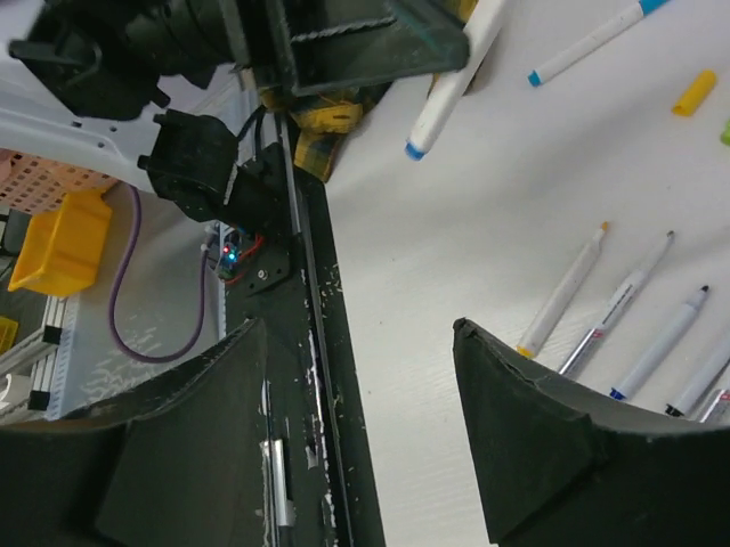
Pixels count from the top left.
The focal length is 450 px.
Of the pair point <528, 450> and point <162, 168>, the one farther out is point <162, 168>.
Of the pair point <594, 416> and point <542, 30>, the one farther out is point <542, 30>.
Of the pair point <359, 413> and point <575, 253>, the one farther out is point <359, 413>.
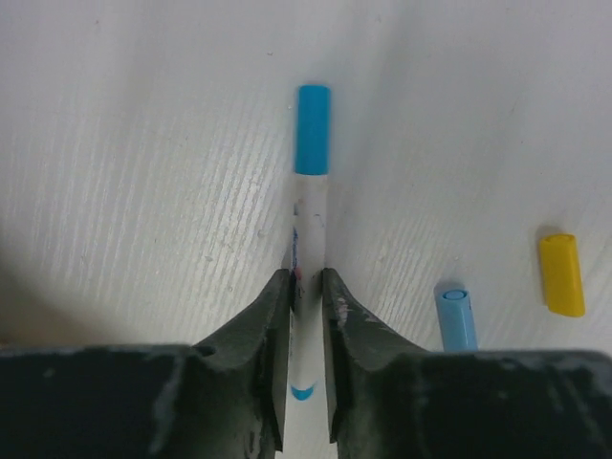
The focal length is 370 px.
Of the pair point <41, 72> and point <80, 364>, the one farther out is point <41, 72>.
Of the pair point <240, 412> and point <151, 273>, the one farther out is point <151, 273>.
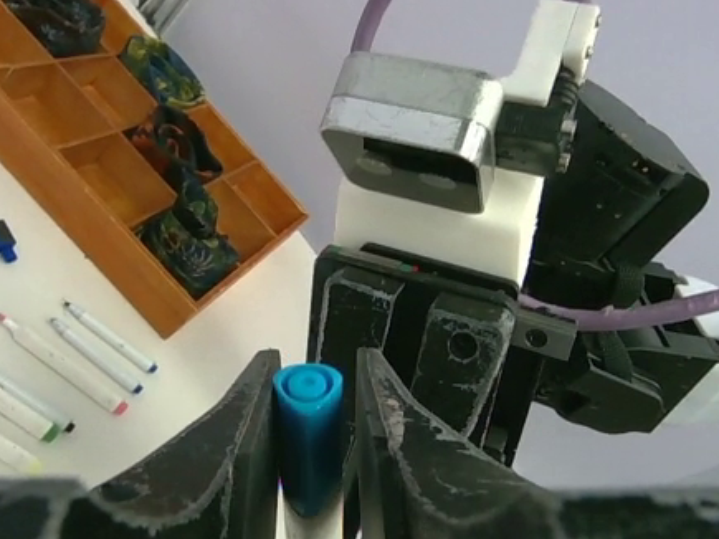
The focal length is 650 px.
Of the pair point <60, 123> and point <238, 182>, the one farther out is point <238, 182>.
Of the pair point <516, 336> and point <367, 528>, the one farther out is point <516, 336>.
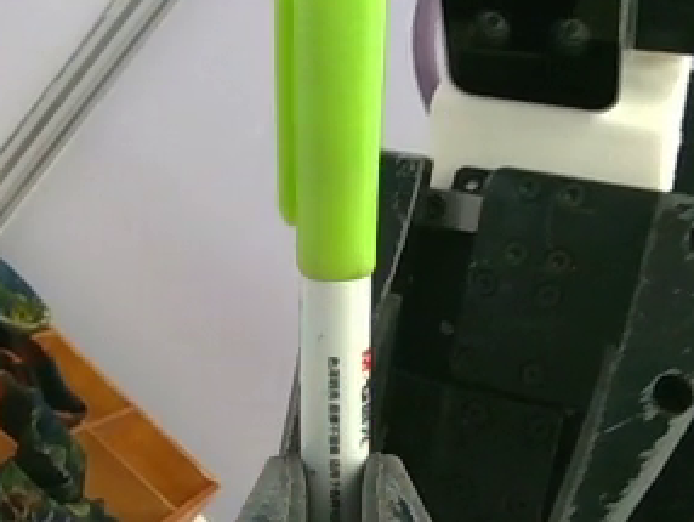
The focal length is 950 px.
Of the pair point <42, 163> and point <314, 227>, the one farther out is point <42, 163>.
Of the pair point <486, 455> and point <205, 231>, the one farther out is point <205, 231>.
